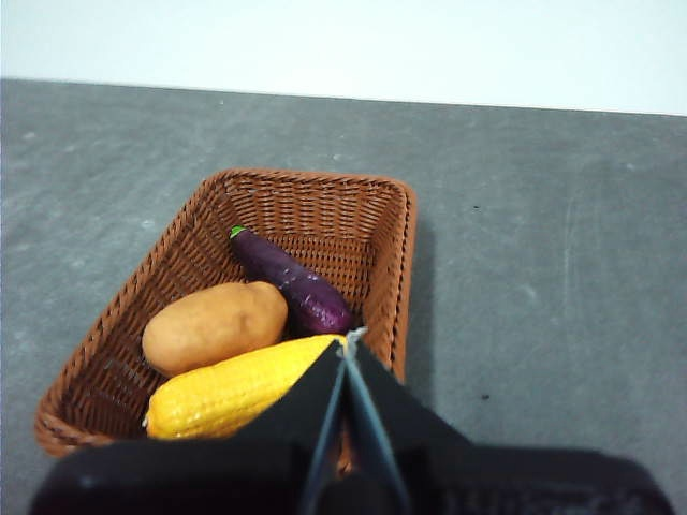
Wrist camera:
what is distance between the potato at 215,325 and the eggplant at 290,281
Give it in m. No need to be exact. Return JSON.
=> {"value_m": 0.07}
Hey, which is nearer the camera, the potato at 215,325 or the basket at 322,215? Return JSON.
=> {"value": "potato"}
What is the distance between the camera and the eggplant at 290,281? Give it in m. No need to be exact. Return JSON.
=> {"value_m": 0.35}
